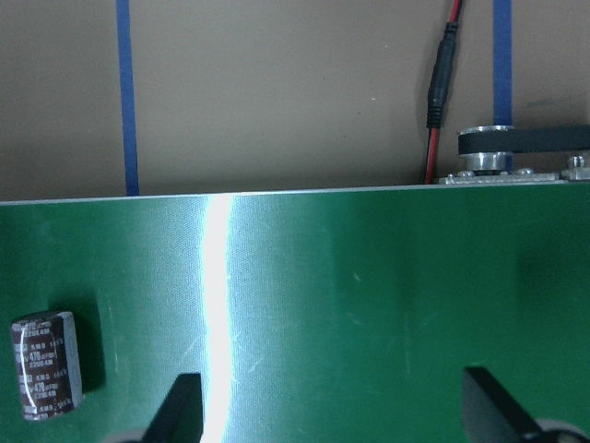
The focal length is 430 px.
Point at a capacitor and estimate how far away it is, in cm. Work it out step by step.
Location: (43, 336)
Opposite edges: (40, 312), (55, 415)
Span in pixels = sqrt((55 - 40)**2 + (415 - 312)**2) = 104 px
Real span ~ 5.5 cm
Depth = focal length * real span / span in pixels = 430 * 5.5 / 104 = 22.7 cm
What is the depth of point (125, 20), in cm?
29.2
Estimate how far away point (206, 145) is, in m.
0.285
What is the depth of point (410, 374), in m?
0.199
